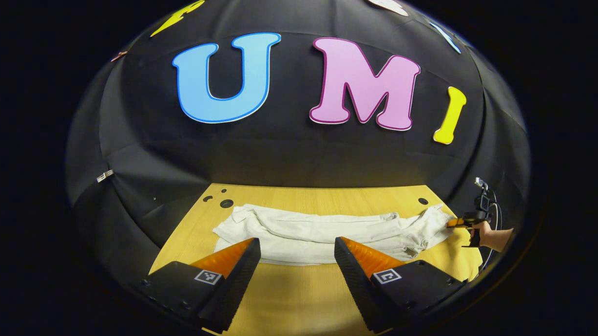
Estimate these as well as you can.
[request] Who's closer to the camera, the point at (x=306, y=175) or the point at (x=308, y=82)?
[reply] the point at (x=308, y=82)
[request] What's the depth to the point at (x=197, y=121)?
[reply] The depth is 38.7 cm.
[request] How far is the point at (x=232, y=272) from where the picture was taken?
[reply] I'd say 7.4 cm.
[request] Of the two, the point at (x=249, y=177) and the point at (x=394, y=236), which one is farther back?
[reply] That would be the point at (x=249, y=177).
